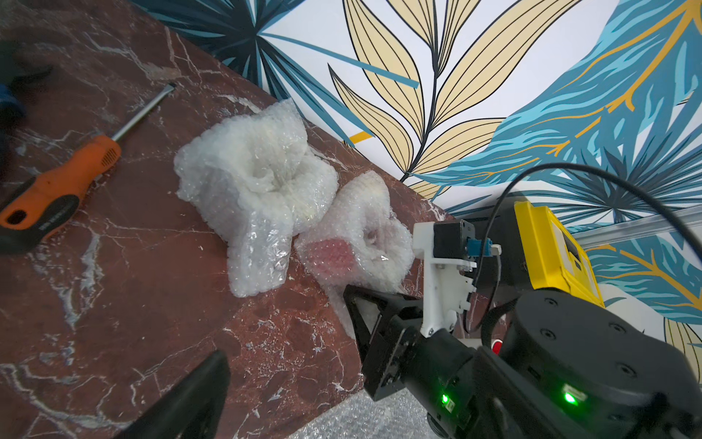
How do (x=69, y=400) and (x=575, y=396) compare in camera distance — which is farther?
(x=69, y=400)

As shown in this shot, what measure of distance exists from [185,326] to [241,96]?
0.876ft

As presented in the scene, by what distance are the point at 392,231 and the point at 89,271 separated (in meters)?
0.274

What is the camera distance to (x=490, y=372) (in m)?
0.082

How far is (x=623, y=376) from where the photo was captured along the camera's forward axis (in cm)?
10.4

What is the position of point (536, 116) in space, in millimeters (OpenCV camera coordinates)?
(294, -151, 385)

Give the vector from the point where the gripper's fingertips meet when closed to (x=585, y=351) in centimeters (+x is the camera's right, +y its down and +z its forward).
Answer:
(11.0, 0.8, 1.8)

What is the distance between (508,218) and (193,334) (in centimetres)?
57.7

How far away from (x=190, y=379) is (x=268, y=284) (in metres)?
0.136

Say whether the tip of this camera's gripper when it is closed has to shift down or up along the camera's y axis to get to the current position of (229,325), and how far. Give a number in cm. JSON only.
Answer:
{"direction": "down", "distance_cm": 4.9}

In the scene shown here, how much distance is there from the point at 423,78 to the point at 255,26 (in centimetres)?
22.7

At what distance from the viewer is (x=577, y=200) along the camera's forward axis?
0.564 meters

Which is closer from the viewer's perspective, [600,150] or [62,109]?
[62,109]

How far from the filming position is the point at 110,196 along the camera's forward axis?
0.214 m

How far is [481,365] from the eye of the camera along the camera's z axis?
89mm

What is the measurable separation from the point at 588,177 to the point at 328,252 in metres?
0.568

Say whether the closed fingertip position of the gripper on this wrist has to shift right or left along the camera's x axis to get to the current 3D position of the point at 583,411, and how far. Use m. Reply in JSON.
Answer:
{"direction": "right", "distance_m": 0.100}

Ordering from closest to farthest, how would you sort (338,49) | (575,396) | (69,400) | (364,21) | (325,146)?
(575,396) < (69,400) < (364,21) < (338,49) < (325,146)

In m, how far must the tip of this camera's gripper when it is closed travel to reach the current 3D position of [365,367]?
0.127

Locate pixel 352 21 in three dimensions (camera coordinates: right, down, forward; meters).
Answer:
(0.003, -0.220, 0.292)

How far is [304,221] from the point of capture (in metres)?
0.225

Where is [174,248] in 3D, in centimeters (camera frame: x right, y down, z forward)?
(-16.6, 2.7, 23.2)

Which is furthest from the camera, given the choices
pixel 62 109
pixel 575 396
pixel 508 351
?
pixel 62 109

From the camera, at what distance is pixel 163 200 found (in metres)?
0.238

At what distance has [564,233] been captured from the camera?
1.802 feet

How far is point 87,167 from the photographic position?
0.194 m

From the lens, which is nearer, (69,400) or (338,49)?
(69,400)
